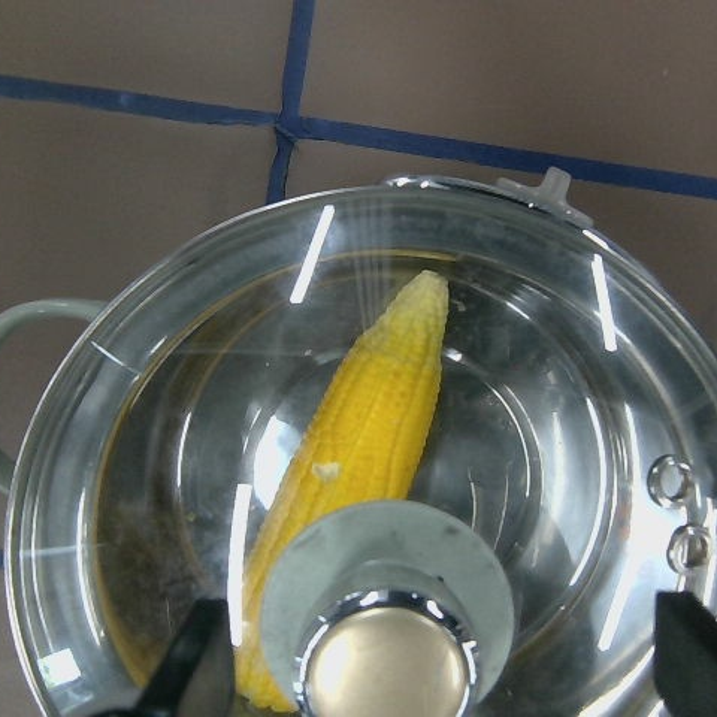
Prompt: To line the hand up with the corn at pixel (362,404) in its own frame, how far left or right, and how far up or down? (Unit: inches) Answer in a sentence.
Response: The sideways and vertical offset from the gripper's axis to the corn at pixel (362,404) is 0.9 inches to the left and 1.3 inches up.

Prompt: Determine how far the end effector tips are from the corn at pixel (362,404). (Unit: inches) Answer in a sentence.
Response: The gap between the jaw tips and the corn at pixel (362,404) is about 4.3 inches.

